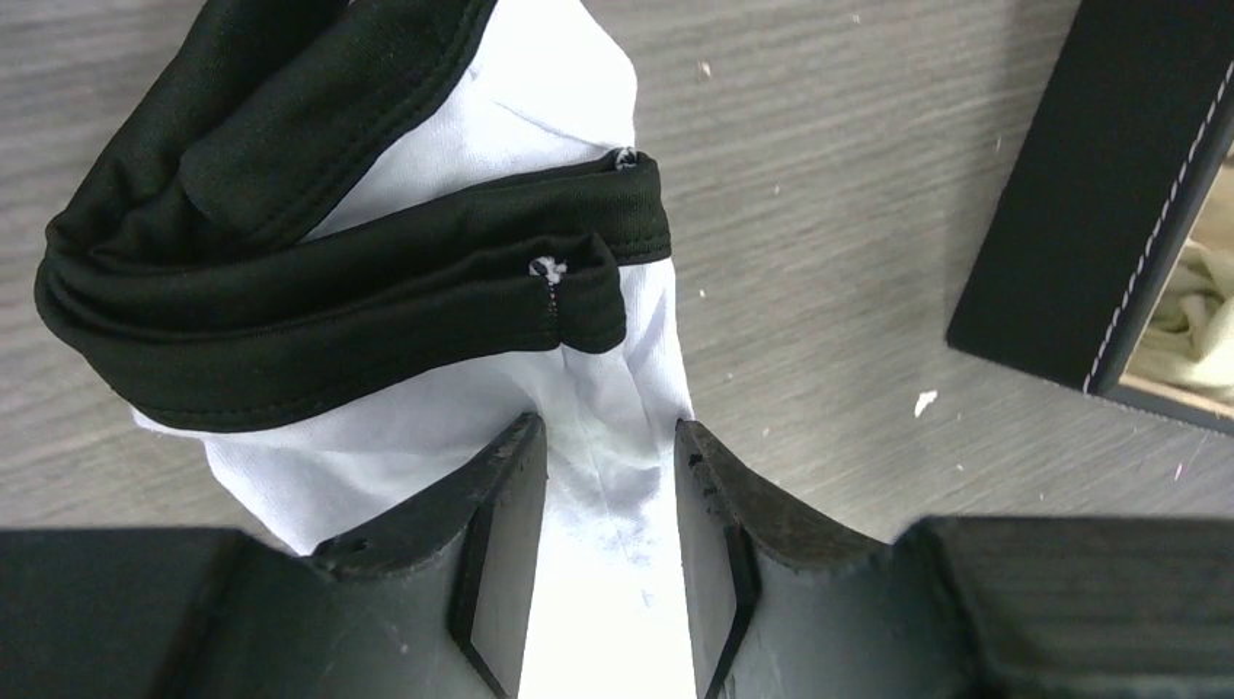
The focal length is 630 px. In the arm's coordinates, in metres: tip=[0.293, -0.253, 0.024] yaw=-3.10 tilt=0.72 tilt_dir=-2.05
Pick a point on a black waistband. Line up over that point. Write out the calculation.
Black waistband: at (242, 328)
Going straight down, the gripper lands at: (606, 428)
Offset right in the picture ≈ -0.071 m
Offset up in the picture ≈ 0.032 m
Picture right, in the arm's axes = (cos(yaw), sin(yaw)) = (cos(-3.10), sin(-3.10)) = (-0.999, -0.042)
Picture up, in the arm's axes = (-sin(yaw), cos(yaw)) = (0.042, -0.999)
Move = offset right × picture right + offset up × picture up = -0.071 × (-0.999, -0.042) + 0.032 × (0.042, -0.999) = (0.072, -0.029) m
New position = tip + move = (0.293, -0.253) + (0.072, -0.029) = (0.365, -0.282) m
Length of the move = √(0.072² + (-0.029)²) = 0.078 m
Already lined up (within 0.02 m)? 0.078 ≥ 0.02, so no
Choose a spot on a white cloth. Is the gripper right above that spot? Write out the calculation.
White cloth: at (533, 115)
Going straight down, the gripper lands at: (606, 428)
Offset right in the picture ≈ -0.016 m
Offset up in the picture ≈ 0.069 m
Picture right, in the arm's axes = (cos(yaw), sin(yaw)) = (cos(-3.10), sin(-3.10)) = (-0.999, -0.042)
Picture up, in the arm's axes = (-sin(yaw), cos(yaw)) = (0.042, -0.999)
Move = offset right × picture right + offset up × picture up = -0.016 × (-0.999, -0.042) + 0.069 × (0.042, -0.999) = (0.019, -0.068) m
New position = tip + move = (0.293, -0.253) + (0.019, -0.068) = (0.312, -0.321) m
Length of the move = √(0.019² + (-0.068)²) = 0.071 m
Lined up (within 0.02 m)? 0.071 ≥ 0.02, so no
